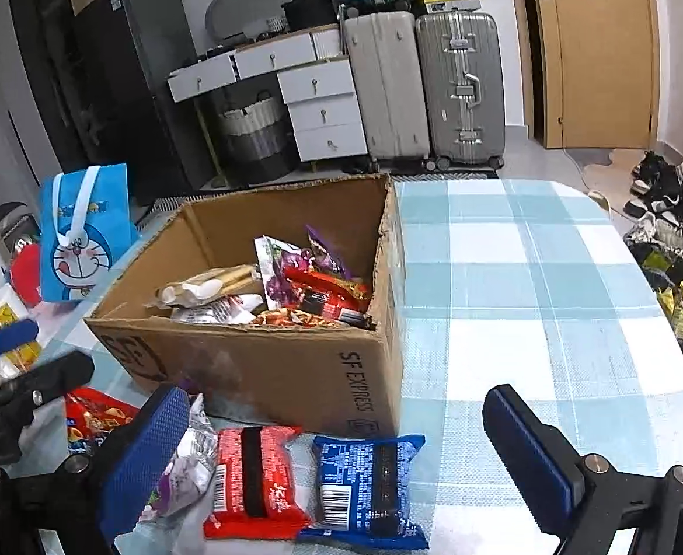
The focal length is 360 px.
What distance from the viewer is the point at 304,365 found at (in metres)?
0.173

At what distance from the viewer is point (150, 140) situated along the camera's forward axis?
1898 millimetres

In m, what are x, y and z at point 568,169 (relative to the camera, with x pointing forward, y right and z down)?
(1.485, 1.137, -0.550)

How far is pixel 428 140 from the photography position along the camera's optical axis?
5.192 ft

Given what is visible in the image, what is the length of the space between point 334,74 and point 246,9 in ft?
2.634

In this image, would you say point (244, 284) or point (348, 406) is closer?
point (348, 406)

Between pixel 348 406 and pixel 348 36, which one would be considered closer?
pixel 348 406

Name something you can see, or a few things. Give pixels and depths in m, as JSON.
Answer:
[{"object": "red cookie pack", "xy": [255, 480], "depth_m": 0.181}, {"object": "blue cartoon gift bag", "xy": [86, 235], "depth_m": 0.534}, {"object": "blue cookie pack", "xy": [366, 486], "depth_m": 0.169}, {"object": "brown cardboard box", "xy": [261, 369], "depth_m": 0.184}]

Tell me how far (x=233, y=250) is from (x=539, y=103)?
2.044 meters

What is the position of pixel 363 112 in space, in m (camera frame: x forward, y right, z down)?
(1.570, 0.108, -0.781)

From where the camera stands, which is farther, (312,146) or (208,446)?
(312,146)

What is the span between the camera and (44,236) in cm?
53.3

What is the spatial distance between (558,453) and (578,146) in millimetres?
2207

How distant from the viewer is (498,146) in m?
1.505

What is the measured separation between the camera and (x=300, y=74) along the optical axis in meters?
1.504

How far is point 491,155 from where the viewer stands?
5.040ft

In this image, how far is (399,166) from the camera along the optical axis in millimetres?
1725

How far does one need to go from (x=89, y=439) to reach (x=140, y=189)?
2492 mm
